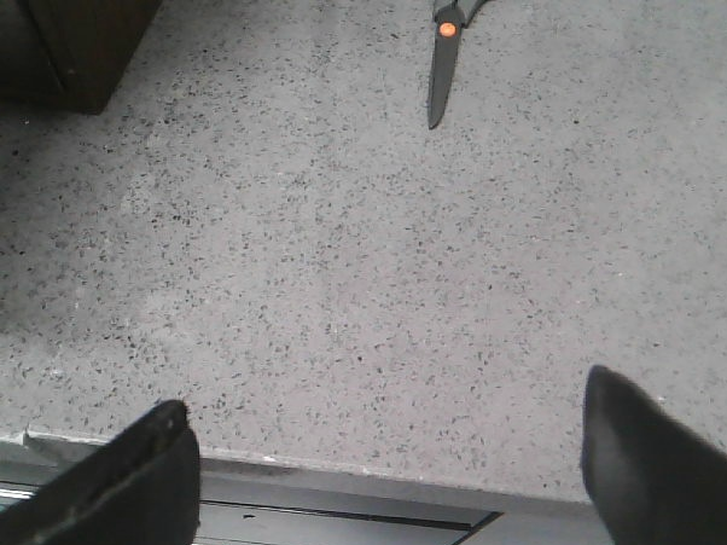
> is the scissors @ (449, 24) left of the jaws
No
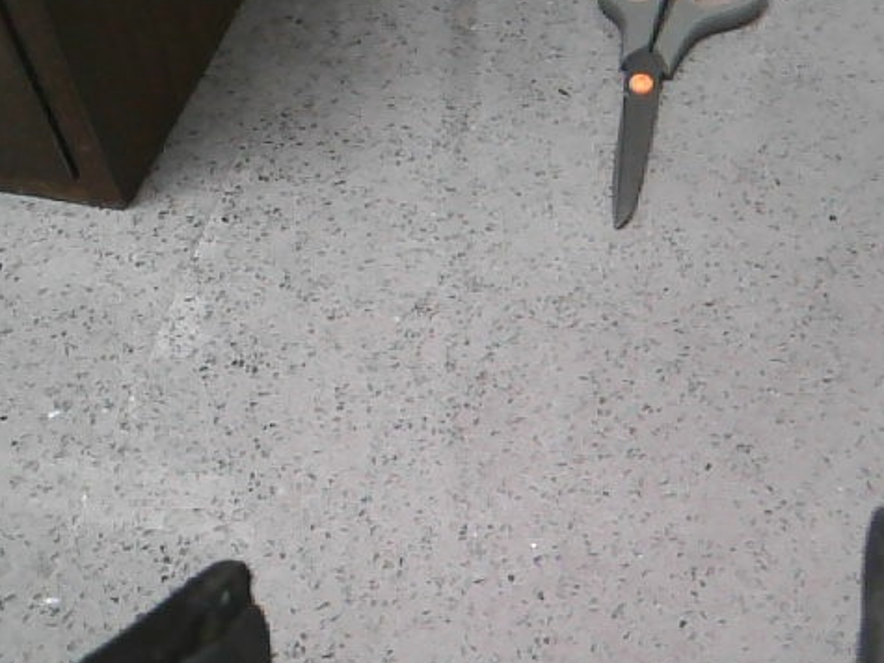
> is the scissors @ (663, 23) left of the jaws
No
